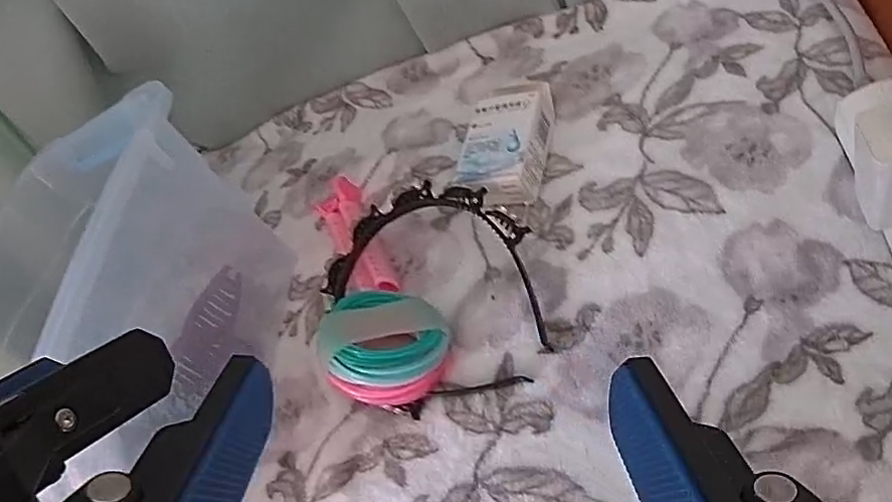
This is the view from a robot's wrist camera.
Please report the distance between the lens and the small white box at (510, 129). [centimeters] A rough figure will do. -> 37 centimeters
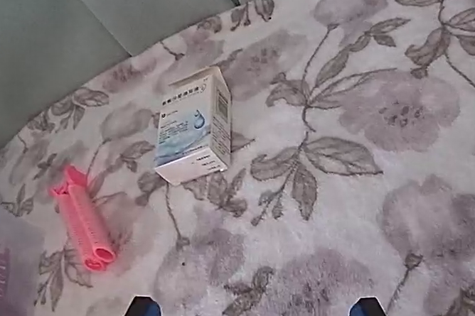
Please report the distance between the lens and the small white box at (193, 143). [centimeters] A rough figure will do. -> 28 centimeters
